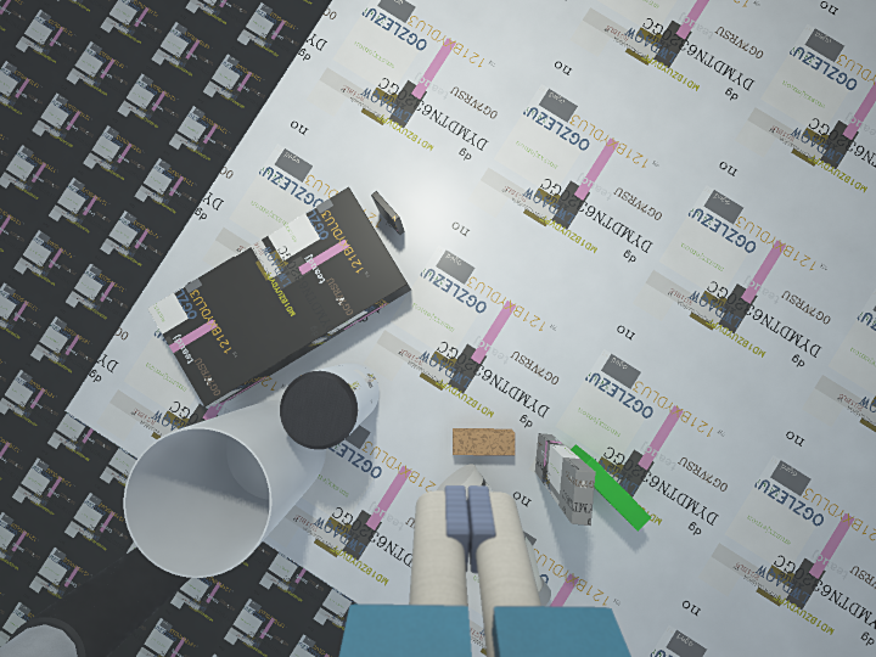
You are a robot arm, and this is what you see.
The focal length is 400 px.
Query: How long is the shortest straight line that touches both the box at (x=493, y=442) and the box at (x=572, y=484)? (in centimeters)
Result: 2.8 centimeters
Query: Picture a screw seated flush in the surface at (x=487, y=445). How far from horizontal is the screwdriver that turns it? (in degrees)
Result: 90°
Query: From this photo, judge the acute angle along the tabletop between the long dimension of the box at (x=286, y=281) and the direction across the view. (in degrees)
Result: 31°
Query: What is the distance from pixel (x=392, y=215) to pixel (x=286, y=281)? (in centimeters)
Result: 12.7 centimeters
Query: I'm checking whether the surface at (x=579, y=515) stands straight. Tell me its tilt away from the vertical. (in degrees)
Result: 89°
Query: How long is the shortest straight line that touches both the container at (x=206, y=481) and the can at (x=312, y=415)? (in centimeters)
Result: 1.6 centimeters
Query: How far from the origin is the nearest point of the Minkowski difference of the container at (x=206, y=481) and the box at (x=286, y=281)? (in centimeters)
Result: 1.9 centimeters
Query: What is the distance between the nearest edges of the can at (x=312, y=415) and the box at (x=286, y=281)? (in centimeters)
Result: 3.0 centimeters
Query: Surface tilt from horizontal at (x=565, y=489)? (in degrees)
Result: 90°
